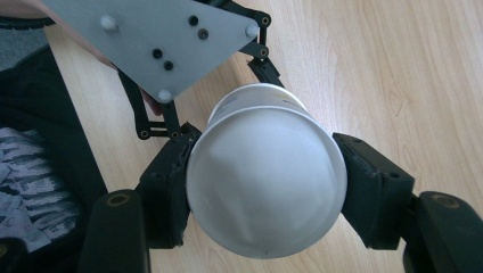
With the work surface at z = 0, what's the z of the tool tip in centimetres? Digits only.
19.9
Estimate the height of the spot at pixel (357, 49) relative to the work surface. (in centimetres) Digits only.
0.0
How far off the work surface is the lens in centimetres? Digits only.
31.1
